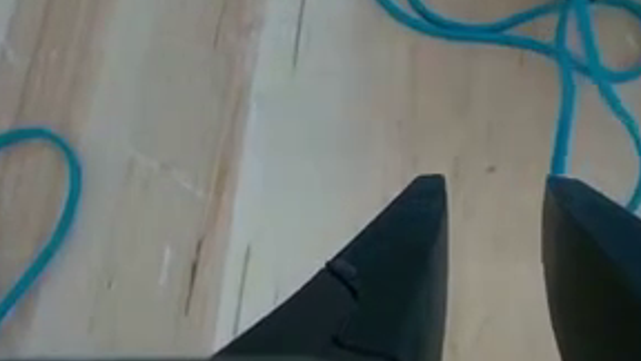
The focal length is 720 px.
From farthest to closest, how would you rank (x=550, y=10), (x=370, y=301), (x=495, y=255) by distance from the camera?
(x=550, y=10), (x=495, y=255), (x=370, y=301)

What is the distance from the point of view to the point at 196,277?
19.0cm

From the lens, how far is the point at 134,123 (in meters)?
0.21

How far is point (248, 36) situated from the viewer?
21.2 centimetres

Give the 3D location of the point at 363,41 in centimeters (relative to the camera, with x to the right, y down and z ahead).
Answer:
(1.3, -4.0, 20.8)

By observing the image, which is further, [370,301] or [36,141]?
[36,141]

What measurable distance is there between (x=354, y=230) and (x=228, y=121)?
4.7 centimetres

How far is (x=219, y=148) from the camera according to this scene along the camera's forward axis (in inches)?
7.92

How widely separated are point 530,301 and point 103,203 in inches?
4.37

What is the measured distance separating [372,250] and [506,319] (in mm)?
108

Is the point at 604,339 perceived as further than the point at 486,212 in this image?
No

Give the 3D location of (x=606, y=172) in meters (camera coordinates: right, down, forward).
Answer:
(0.077, -0.002, 0.187)

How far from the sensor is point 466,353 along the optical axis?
17.6 cm

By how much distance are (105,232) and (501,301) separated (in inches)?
3.96

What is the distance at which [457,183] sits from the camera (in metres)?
0.19

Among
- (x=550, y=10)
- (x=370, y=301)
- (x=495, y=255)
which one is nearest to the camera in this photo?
(x=370, y=301)

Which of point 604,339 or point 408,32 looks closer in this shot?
point 604,339

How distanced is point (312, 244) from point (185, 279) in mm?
32

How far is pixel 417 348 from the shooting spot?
0.216 feet

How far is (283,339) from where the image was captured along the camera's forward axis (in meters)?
0.06

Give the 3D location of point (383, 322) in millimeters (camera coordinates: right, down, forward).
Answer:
(6, 12, 66)

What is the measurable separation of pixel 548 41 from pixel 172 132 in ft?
0.36

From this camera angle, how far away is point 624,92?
194mm
